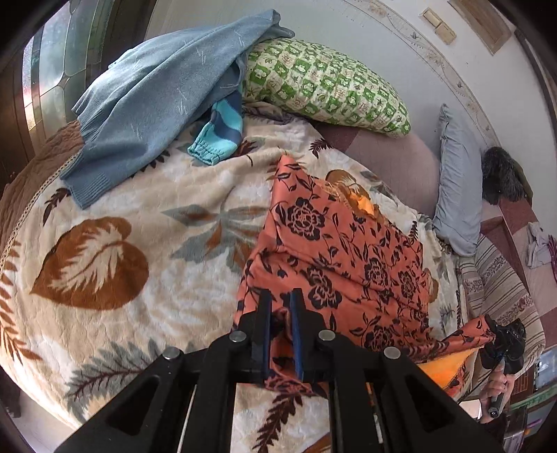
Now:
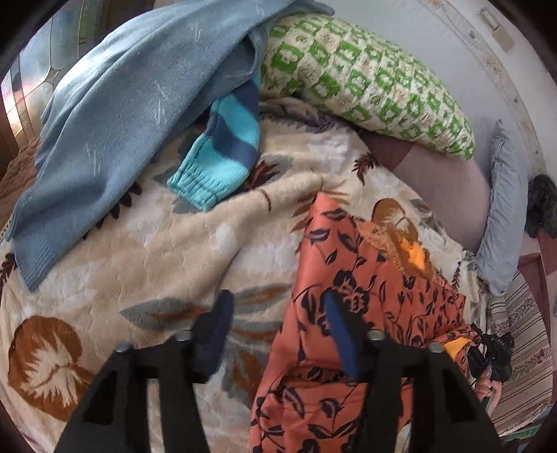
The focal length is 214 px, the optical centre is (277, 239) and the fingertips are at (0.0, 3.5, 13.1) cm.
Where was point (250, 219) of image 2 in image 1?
[241, 168]
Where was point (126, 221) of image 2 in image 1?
[161, 169]
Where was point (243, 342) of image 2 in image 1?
[239, 235]
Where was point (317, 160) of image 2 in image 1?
[282, 141]
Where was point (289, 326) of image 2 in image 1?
[269, 224]
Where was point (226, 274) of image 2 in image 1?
[227, 197]
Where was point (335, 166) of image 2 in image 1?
[295, 146]
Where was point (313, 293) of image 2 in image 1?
[282, 206]
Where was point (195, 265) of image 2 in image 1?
[208, 190]
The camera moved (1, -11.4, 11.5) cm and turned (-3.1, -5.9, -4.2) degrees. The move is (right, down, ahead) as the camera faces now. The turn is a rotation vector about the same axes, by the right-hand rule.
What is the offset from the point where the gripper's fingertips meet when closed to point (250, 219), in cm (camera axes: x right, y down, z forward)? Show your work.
Same point in image 1: (241, 168)
Lens distortion: too large to triangulate
Depth ≈ 21.9 cm
Right of the camera = (x − centre x) × depth ÷ focal length = (250 − 277) × 21.9 ÷ 214 = -2.8 cm
Down from the camera = (y − centre y) × depth ÷ focal length = (219 − 239) × 21.9 ÷ 214 = -2.0 cm
From the fingertips = (right, down, depth) − fingertips = (-2.8, -2.0, 21.9) − (0.0, 3.5, 13.1) = (-2.8, -5.5, 8.8) cm
Would the fingertips close on that exact spot? no
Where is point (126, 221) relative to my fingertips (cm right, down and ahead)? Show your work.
Same point in image 1: (161, 169)
Lens distortion: too large to triangulate
Depth ≈ 16.9 cm
Right of the camera ≈ -14.6 cm
Down from the camera ≈ -1.7 cm
From the fingertips = (right, down, depth) − fingertips = (-14.6, -1.7, 16.9) − (0.0, 3.5, 13.1) = (-14.6, -5.2, 3.8) cm
Would the fingertips close on that exact spot? no
